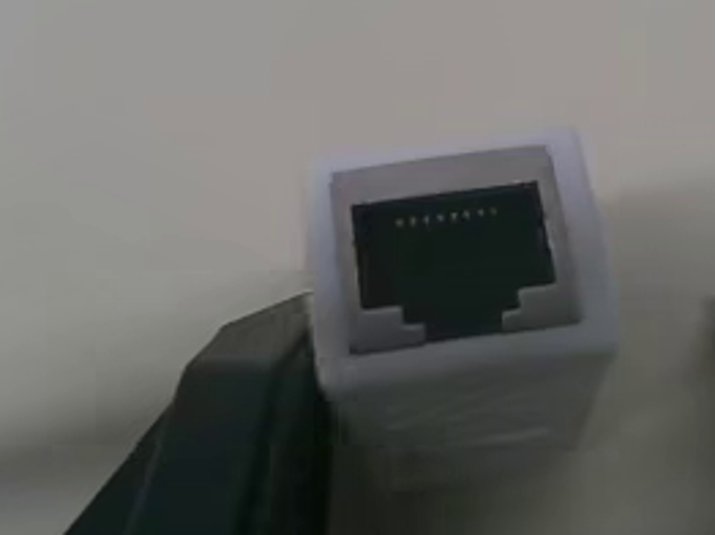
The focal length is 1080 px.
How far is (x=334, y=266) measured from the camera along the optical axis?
0.272 ft

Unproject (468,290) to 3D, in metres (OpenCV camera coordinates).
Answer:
(0.008, 0.002, 0.081)

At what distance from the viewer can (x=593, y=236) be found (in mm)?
80

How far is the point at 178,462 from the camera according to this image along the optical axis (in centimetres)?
7.1

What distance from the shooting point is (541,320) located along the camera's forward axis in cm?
7.9

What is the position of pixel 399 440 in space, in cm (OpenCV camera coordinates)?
(0.4, 1.4, 8.9)

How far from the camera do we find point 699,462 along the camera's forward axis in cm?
9.5

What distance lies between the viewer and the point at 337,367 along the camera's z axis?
79 mm

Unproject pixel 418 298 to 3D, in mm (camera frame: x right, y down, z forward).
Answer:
(5, 2, 81)

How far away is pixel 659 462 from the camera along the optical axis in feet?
0.314

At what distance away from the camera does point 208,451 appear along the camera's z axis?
72 mm

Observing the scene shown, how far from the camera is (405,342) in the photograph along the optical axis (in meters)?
0.080

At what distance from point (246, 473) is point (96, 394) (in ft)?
0.120

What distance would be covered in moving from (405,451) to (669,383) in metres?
0.026
